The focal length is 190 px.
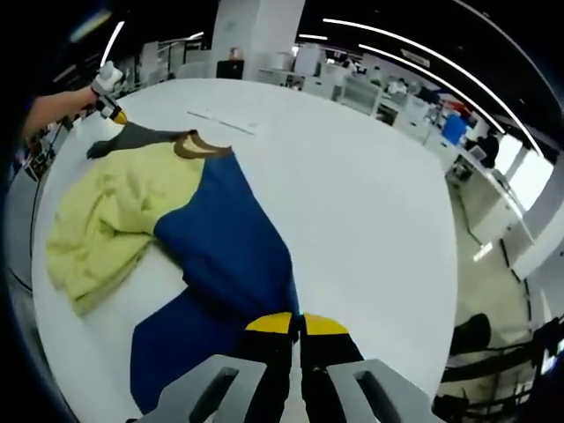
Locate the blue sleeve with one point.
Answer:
(229, 239)

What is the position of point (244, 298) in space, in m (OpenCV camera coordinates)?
(-0.036, 0.055, 0.134)

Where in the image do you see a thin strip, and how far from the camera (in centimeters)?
(224, 124), 36.1 centimeters

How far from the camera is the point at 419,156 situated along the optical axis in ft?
1.565

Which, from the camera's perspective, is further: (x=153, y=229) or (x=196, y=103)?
(x=196, y=103)

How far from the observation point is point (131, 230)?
14.5 cm

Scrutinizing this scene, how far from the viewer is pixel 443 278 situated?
19.0cm

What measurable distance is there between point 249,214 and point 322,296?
11.5 cm

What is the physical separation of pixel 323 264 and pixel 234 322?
10.1 cm

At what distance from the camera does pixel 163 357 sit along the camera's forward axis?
94 millimetres

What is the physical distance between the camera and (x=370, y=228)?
22.5 centimetres

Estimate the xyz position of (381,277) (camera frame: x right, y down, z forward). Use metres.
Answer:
(0.097, 0.055, 0.182)

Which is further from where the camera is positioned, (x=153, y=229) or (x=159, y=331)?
(x=153, y=229)

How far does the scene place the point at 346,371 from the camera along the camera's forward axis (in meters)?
0.051

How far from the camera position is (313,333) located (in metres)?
0.081

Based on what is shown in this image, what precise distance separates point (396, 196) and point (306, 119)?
1.054ft

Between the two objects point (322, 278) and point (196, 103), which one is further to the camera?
point (196, 103)

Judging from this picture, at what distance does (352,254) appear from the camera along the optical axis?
0.196 m

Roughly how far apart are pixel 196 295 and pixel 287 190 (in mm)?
169
